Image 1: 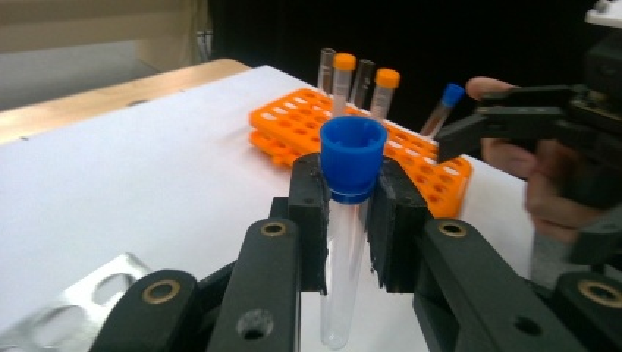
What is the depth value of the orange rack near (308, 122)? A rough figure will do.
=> about 37 cm
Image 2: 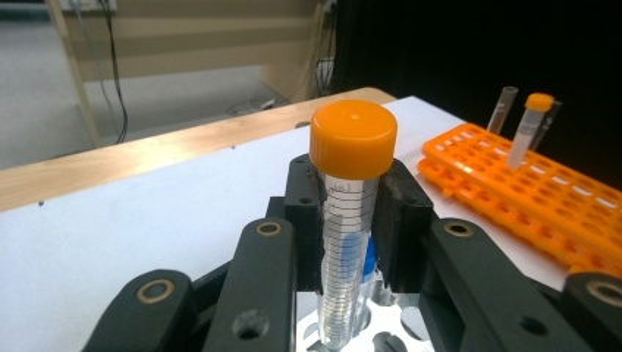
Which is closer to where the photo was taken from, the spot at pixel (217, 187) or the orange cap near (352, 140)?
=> the orange cap near (352, 140)
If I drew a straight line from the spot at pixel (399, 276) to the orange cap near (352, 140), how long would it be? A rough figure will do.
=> about 4 cm
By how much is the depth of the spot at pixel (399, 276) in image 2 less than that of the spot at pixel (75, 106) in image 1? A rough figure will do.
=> 35 cm
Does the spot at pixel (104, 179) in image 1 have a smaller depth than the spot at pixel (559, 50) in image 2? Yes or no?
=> yes
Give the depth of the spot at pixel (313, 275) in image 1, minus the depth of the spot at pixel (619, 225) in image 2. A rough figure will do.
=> -22 cm
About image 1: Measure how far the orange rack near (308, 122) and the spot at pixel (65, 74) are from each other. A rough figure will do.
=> about 194 cm
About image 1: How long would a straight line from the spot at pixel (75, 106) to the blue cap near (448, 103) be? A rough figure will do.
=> about 48 cm
